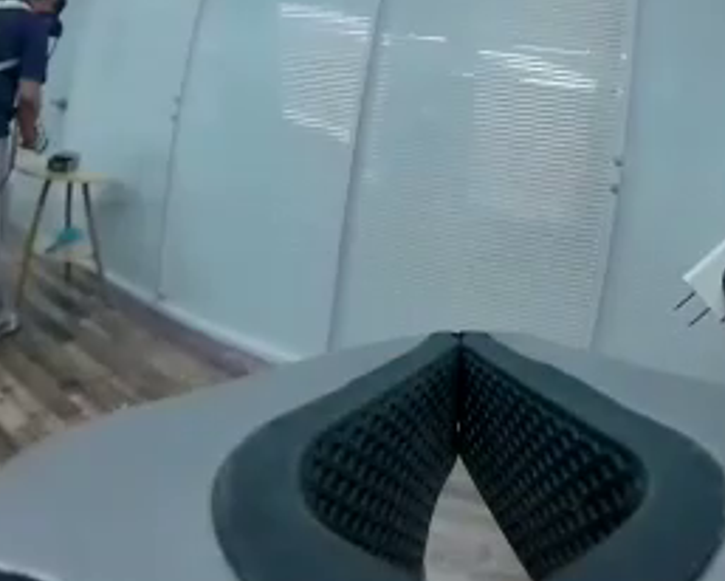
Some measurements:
Measure the surface at x=156, y=232 to the surface at x=596, y=227, straight line.
Answer: 2.28 m
Compared with the surface at x=133, y=136, is the surface at x=438, y=317 closer to the camera? Answer yes or no.
Answer: Yes
Now find how far the surface at x=331, y=1 is from the surface at x=133, y=136.
Answer: 1.47 m
What distance separates the surface at x=331, y=1 from the camera?
Answer: 1.68 m
what's the real distance the surface at x=272, y=23 to the surface at x=401, y=283
Answer: 1.40 m
Range to the surface at x=156, y=232?
Answer: 2.43 m
How far is the surface at x=272, y=23 from me, looking through this camera?
Answer: 1.83 m
